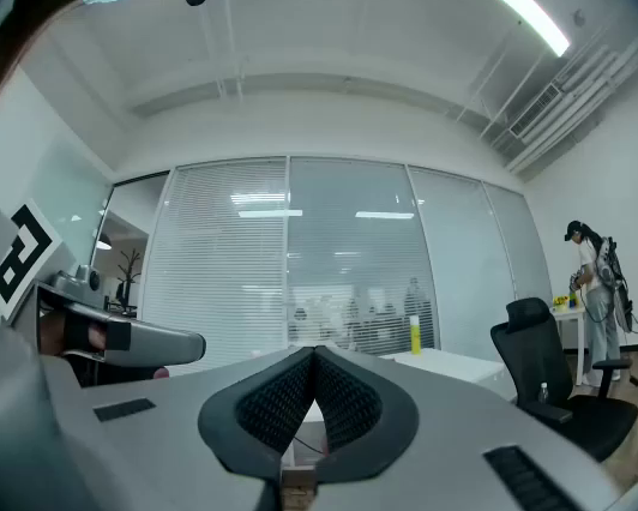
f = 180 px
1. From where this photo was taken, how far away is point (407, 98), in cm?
about 172.4 cm
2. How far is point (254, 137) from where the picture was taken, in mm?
about 1395 mm
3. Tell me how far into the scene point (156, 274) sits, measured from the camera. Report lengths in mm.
about 1020 mm
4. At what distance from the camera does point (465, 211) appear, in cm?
about 141.4 cm
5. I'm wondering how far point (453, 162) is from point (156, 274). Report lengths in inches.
about 114.3 in
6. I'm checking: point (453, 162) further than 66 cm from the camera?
yes
